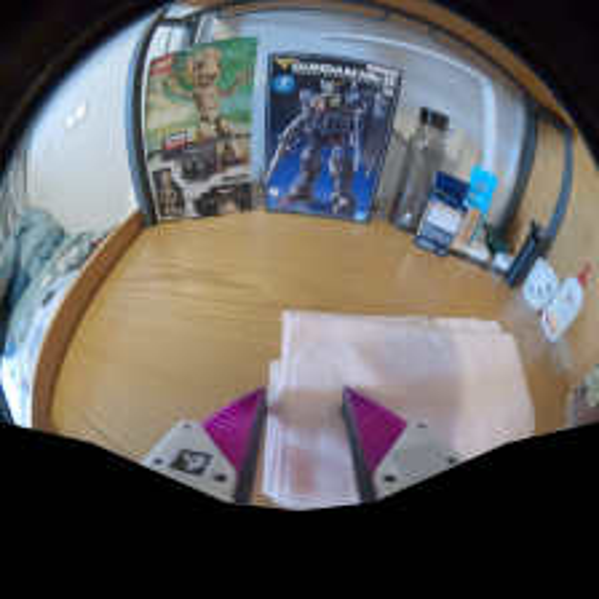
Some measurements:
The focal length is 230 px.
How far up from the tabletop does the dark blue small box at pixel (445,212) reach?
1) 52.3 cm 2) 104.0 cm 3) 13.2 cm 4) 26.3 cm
3) 13.2 cm
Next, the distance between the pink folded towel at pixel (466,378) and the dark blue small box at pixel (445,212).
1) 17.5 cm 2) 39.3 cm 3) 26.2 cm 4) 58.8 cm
3) 26.2 cm
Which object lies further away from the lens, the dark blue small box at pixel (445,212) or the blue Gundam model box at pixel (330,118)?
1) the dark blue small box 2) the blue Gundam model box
1) the dark blue small box
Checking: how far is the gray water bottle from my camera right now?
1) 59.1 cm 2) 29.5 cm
2) 29.5 cm
